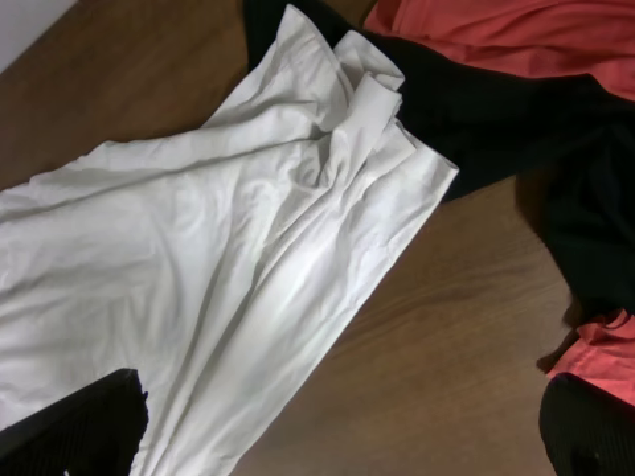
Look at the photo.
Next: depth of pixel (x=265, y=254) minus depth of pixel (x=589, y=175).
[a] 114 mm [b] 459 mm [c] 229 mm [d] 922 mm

a

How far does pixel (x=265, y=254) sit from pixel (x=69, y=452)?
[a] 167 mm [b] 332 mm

b

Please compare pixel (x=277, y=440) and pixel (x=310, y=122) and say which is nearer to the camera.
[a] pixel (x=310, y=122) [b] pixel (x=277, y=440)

a

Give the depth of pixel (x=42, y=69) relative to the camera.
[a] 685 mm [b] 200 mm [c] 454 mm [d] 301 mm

c

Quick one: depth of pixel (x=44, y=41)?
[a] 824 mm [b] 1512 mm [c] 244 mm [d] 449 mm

d

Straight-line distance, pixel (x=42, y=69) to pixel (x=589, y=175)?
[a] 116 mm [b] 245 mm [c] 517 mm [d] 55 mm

c

